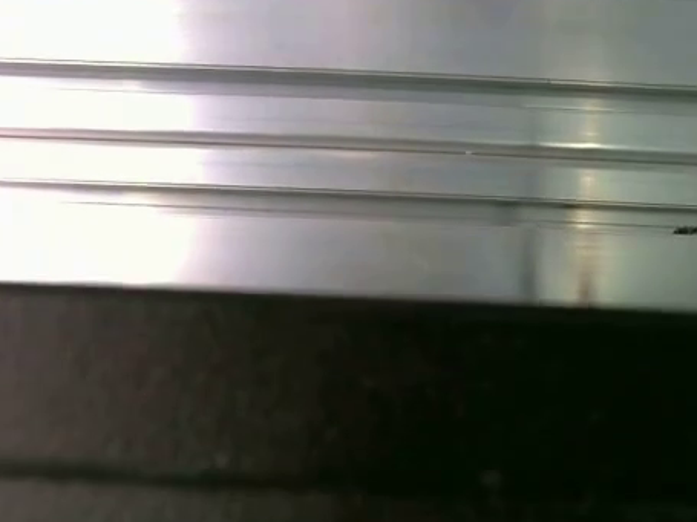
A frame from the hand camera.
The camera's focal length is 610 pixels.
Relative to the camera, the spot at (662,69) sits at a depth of 21cm.
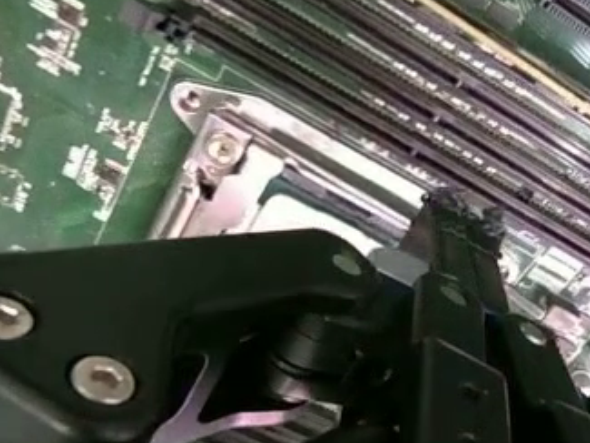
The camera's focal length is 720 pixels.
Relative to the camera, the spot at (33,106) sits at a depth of 19cm.
